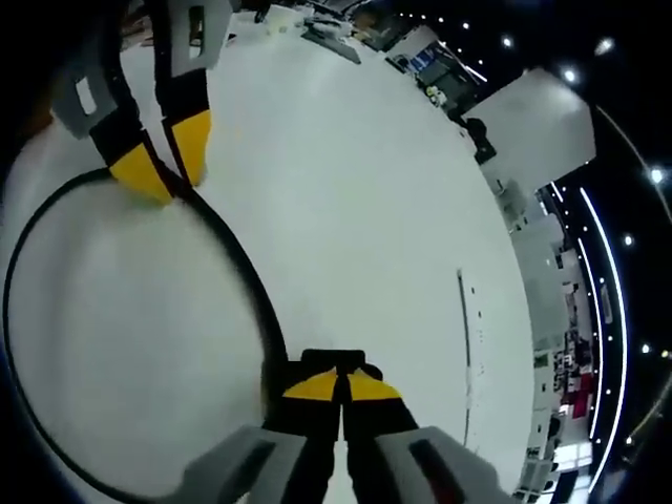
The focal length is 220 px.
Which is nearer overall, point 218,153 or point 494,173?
point 218,153

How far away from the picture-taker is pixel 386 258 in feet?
0.597

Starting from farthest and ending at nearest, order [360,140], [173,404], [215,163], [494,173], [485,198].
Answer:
[494,173] > [485,198] > [360,140] > [215,163] > [173,404]

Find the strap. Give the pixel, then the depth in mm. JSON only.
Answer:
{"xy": [334, 360], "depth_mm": 123}

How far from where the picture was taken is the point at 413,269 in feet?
0.652

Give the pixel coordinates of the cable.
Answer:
(240,263)

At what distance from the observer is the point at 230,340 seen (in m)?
0.097

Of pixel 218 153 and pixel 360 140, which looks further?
pixel 360 140

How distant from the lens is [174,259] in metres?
0.093

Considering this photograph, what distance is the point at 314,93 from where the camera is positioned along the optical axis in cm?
22.3

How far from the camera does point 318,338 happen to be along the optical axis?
125 millimetres

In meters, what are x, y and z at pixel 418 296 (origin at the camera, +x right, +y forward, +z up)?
(0.072, 0.190, -0.027)

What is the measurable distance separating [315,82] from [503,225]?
0.763 m

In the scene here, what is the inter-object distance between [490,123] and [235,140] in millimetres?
3178

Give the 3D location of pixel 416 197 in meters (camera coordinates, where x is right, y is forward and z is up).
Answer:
(0.096, 0.255, 0.086)

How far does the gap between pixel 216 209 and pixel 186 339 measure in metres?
0.076

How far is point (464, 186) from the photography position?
44.4cm

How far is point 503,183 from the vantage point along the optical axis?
1877 mm

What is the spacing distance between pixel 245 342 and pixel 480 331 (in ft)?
0.934
